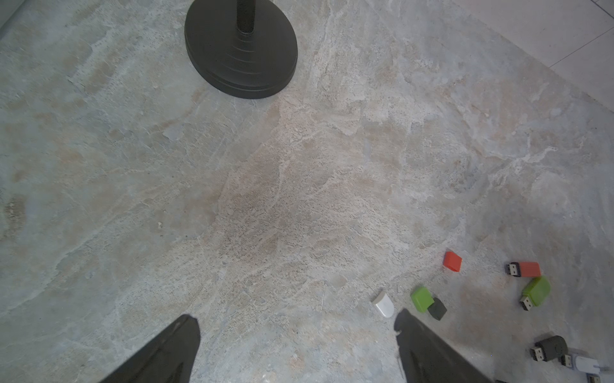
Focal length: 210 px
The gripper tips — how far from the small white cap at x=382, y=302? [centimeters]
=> 14.1 cm
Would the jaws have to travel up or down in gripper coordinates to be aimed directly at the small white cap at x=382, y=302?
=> down
